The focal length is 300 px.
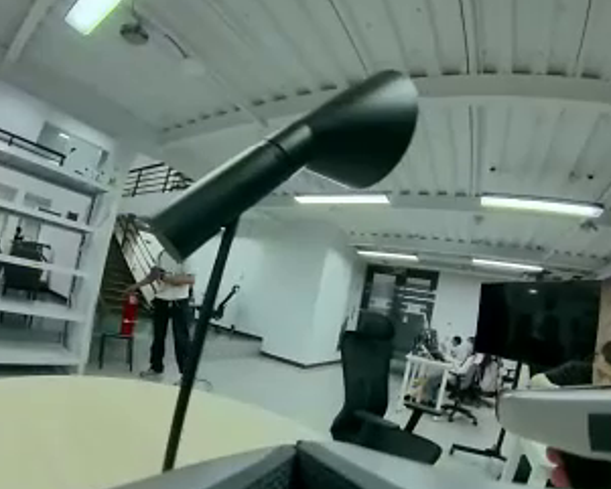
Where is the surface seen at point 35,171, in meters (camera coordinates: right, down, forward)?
(-2.533, -0.783, 2.341)

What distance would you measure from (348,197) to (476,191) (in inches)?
65.85

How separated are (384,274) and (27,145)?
347.95 inches

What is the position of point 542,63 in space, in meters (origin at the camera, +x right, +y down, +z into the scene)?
(1.603, -1.283, 1.696)

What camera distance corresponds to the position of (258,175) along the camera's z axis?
0.27 meters

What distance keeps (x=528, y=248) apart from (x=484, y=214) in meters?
1.56

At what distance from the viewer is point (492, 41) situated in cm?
170.5

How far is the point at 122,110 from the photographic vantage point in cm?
321.3

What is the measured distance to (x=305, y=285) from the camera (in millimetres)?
5599

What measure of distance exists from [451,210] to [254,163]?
421.5 cm

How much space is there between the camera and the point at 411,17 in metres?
1.72

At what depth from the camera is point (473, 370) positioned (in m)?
3.70

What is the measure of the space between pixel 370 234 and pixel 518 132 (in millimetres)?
3657

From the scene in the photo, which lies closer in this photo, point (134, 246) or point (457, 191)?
point (457, 191)

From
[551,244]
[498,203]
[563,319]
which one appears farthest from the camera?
[551,244]

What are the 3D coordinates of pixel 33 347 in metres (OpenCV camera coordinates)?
(-2.696, 0.938, 2.291)

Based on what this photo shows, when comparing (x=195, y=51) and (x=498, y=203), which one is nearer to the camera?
(x=195, y=51)

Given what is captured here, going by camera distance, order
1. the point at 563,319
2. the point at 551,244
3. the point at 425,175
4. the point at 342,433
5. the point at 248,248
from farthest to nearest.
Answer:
1. the point at 248,248
2. the point at 551,244
3. the point at 425,175
4. the point at 563,319
5. the point at 342,433

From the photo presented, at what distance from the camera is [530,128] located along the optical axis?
233.5 centimetres

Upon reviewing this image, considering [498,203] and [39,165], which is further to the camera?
[498,203]

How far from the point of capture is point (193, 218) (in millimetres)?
237

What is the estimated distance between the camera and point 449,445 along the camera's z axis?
2.67 metres

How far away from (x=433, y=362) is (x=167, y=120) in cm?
457.6
